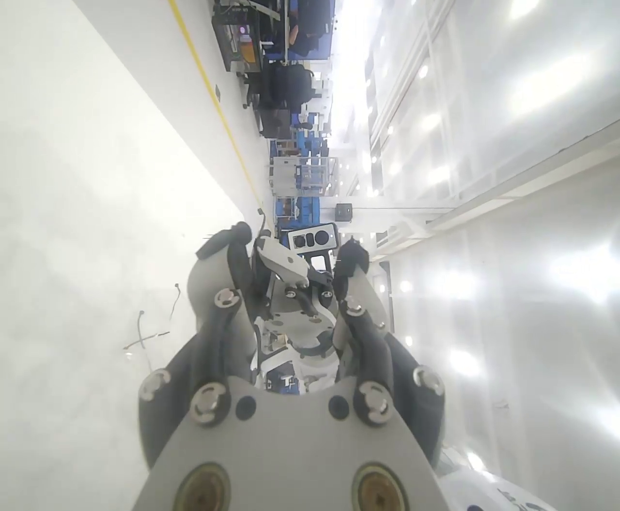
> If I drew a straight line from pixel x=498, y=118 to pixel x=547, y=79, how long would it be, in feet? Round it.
2
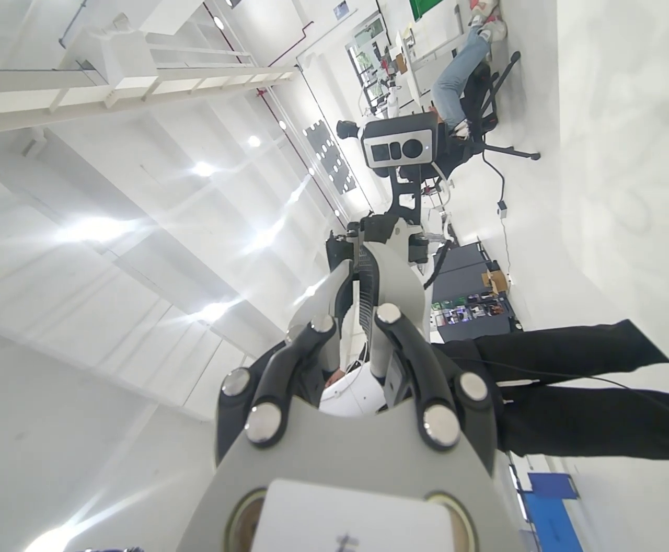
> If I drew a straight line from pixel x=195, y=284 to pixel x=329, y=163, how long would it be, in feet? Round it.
14
